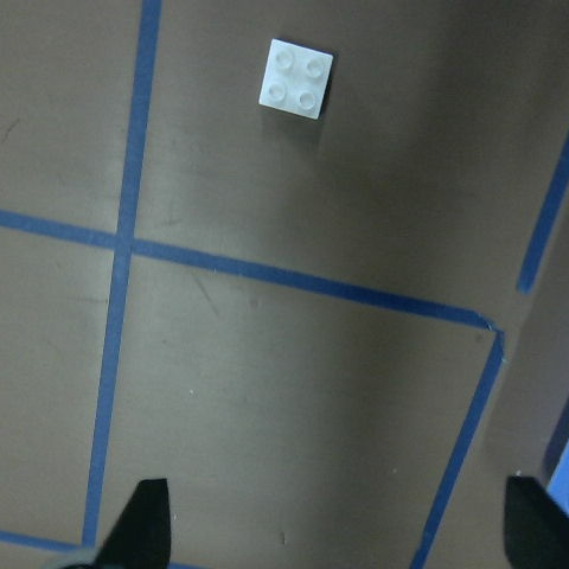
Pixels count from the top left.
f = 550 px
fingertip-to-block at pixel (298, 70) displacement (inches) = 0.5 to the left / 6.0 up / 5.4 forward
